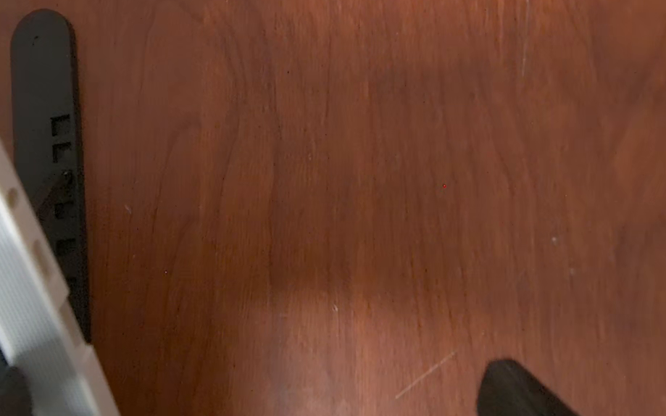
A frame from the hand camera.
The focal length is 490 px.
Depth reading at the black stand bar at (x=47, y=110) in cm? Answer in a sentence.
=> It's about 19.1 centimetres away.
how far between the black stand bar at (x=47, y=110) and the spot at pixel (x=317, y=149)
Give it in cm. Tell me briefly.
=> Straight line: 11.7 centimetres.
distance camera the spot at pixel (x=251, y=277)
Give it in cm. Tell me briefly.
=> Roughly 18.6 centimetres from the viewpoint.
How far back from the lens is the spot at pixel (x=264, y=331) in cm? Tell me briefly.
=> 18.6 centimetres or so.
